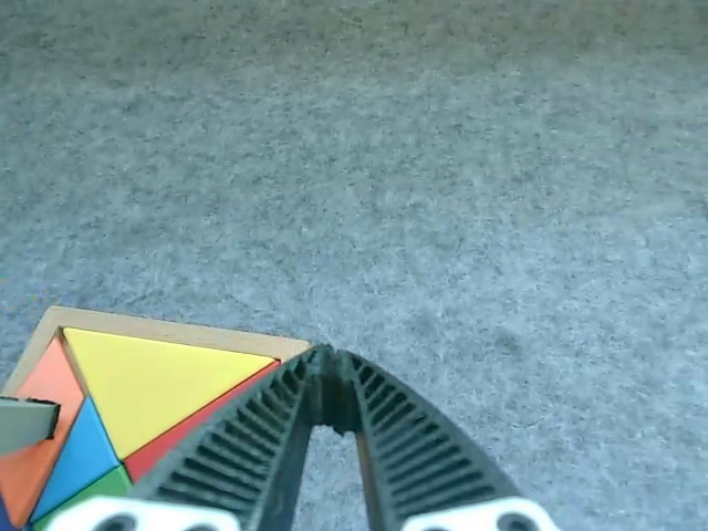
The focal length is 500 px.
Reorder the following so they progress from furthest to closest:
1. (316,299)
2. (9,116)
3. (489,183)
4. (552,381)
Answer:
(9,116) → (489,183) → (316,299) → (552,381)

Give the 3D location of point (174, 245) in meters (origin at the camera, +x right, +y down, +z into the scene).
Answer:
(-0.096, -0.010, 0.251)

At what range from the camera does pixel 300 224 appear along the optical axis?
25.6 centimetres

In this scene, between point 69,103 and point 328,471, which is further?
point 69,103

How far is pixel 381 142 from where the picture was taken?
284 millimetres

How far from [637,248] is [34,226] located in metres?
0.304

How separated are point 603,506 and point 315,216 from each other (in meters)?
0.177

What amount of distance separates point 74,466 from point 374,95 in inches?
9.58

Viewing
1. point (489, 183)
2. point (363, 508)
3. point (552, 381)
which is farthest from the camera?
point (489, 183)

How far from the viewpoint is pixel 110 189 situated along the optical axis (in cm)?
27.2

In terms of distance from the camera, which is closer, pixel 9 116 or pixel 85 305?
pixel 85 305

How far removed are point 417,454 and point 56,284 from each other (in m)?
0.220

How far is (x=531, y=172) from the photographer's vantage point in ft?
0.884

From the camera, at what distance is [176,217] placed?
0.260 m

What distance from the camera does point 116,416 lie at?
19.7 centimetres

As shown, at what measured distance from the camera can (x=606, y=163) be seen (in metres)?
0.271

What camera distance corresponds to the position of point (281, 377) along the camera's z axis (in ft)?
0.369

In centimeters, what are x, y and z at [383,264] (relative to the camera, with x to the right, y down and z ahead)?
(0.8, 0.0, 24.1)

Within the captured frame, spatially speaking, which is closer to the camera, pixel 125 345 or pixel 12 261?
pixel 125 345

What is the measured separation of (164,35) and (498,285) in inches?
11.16

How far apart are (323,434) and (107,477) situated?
8.1cm

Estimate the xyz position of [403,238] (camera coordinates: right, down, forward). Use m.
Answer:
(0.018, -0.014, 0.249)

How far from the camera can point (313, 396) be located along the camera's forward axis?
4.55 inches
